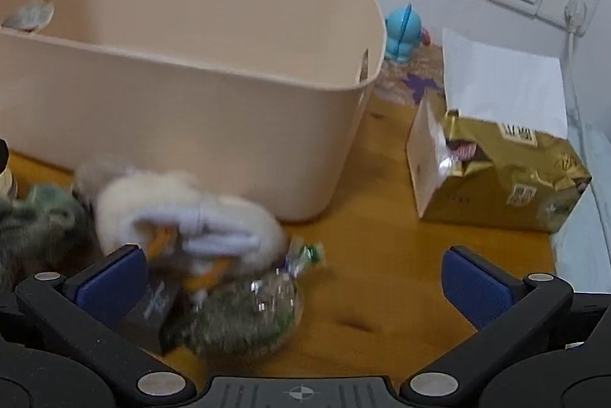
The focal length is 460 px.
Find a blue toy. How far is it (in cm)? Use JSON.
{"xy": [404, 35], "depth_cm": 53.7}
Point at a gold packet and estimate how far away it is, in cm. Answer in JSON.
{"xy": [497, 172], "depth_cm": 30.8}
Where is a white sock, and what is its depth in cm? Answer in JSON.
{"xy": [182, 209], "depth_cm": 22.2}
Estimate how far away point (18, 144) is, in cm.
30.3
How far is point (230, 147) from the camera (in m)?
0.264
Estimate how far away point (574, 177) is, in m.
0.315
